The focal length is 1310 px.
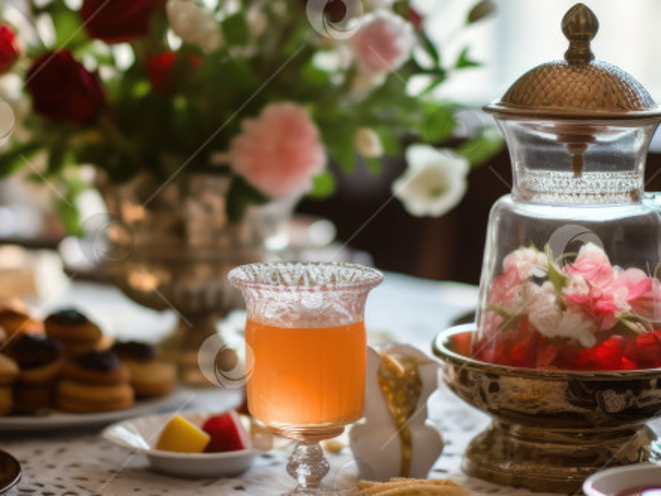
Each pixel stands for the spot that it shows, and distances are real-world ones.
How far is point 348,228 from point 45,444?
6.58ft

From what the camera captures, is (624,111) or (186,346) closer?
(624,111)

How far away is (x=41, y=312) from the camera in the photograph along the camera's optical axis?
192 cm

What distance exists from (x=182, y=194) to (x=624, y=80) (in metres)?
0.61

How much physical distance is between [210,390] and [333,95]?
1.26 feet

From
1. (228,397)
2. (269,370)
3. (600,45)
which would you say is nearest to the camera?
(269,370)

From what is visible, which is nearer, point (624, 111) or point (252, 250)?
point (624, 111)

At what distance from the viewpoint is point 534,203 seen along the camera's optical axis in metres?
1.21

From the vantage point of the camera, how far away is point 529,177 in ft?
3.97

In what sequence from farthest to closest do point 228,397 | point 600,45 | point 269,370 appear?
1. point 600,45
2. point 228,397
3. point 269,370

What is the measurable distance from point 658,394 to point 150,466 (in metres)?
0.48

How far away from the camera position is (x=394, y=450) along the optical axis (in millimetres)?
1172

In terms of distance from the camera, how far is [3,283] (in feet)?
6.64

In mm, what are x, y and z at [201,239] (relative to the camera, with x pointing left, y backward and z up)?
(158, -1602, 11)

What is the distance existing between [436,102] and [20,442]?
649 mm

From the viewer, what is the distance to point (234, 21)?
5.01 feet

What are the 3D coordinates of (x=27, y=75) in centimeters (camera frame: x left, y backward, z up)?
(35, -150, 20)

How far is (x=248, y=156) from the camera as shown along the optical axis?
1.51 m

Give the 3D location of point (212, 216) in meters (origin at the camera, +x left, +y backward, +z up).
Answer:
(0.15, -1.60, 0.04)

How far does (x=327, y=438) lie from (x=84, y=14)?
2.00 feet

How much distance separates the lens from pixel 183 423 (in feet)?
4.03

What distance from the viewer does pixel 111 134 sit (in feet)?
5.13

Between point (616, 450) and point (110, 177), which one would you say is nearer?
point (616, 450)
